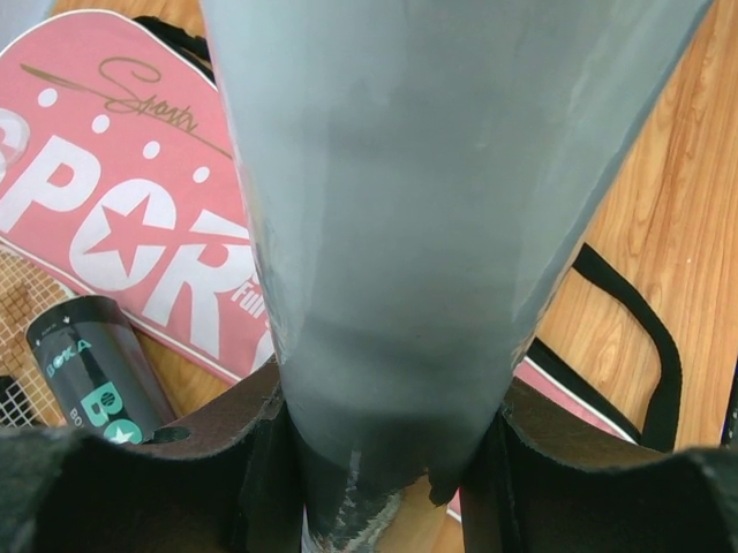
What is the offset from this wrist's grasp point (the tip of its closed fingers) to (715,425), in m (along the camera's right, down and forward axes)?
(0.210, 0.074, 0.148)

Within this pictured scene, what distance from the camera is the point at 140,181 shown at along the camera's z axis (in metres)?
0.454

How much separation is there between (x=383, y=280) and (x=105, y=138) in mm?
502

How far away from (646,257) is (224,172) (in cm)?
33.8

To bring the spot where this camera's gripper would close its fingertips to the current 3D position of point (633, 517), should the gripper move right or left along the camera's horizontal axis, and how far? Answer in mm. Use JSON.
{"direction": "right", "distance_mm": 17}

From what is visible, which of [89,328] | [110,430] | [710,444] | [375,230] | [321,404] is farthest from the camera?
[89,328]

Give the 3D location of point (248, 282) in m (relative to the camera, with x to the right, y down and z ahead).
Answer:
(-0.092, 0.005, 0.387)

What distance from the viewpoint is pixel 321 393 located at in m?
0.077

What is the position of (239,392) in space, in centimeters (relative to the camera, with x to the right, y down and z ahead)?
(-2.5, 2.2, 9.6)

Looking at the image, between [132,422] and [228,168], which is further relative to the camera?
[228,168]

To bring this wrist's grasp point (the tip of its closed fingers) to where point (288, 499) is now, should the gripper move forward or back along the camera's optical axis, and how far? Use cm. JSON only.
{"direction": "back", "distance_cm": 5.7}

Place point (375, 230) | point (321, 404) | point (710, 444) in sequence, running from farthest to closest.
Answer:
point (710, 444), point (321, 404), point (375, 230)

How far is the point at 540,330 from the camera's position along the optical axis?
340 millimetres

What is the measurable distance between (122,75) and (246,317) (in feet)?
0.923

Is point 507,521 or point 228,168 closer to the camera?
point 507,521

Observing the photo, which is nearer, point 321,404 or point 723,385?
point 321,404

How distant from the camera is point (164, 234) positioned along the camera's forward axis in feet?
1.420

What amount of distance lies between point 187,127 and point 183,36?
0.098m

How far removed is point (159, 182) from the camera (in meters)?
0.448

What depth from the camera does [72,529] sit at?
0.111 ft

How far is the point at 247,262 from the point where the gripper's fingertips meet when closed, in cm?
26.7

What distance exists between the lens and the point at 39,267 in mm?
453

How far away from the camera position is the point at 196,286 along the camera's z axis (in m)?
0.402

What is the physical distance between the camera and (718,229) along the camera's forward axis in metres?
0.326

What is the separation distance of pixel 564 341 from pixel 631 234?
0.090 m

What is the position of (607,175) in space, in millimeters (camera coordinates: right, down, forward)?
(27, -11, 54)

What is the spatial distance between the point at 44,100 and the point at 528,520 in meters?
0.589
